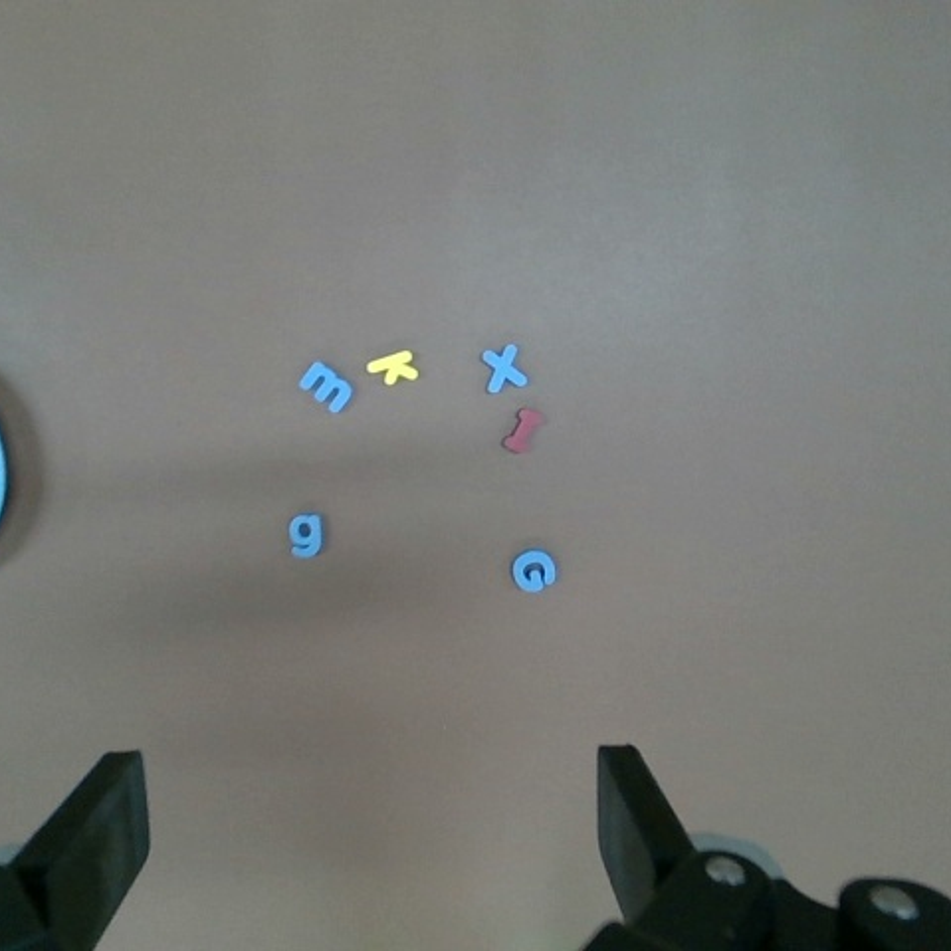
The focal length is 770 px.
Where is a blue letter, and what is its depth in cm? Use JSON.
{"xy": [321, 377], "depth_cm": 57.2}
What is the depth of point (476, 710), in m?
0.612
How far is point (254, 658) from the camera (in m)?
0.615
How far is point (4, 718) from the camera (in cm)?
63.6
